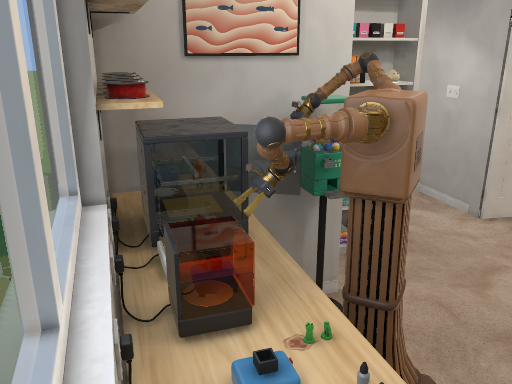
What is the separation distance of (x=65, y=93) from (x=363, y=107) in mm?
867

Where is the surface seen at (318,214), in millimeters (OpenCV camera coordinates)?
(393, 142, 2840)

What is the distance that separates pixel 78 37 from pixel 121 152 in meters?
1.164

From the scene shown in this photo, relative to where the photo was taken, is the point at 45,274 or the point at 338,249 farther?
the point at 338,249

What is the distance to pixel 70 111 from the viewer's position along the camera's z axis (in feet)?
4.178

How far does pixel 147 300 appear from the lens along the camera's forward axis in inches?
53.22

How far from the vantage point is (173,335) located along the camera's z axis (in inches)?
46.79

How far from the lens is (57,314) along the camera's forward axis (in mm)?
677

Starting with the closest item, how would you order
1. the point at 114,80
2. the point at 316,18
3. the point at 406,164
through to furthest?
1. the point at 406,164
2. the point at 114,80
3. the point at 316,18

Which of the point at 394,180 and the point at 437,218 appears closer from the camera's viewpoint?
the point at 394,180

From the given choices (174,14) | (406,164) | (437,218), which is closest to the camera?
(406,164)

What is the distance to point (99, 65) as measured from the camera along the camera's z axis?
2194 millimetres

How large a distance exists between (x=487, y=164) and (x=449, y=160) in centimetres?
48.8

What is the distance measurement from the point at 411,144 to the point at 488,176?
319.7cm

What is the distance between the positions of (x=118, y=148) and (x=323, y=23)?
4.268 ft

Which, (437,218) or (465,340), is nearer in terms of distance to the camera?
(465,340)

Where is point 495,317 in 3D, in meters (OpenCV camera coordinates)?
(1.469, 0.770, 2.768)

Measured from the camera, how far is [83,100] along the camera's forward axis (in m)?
1.276

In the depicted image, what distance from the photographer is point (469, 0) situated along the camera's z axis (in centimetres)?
421.3

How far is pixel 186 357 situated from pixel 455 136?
4.193 m

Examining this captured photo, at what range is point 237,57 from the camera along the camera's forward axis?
2.393 metres

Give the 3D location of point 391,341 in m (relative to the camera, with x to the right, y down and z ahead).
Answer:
(0.524, 0.578, 1.744)

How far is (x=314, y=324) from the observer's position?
1235 mm
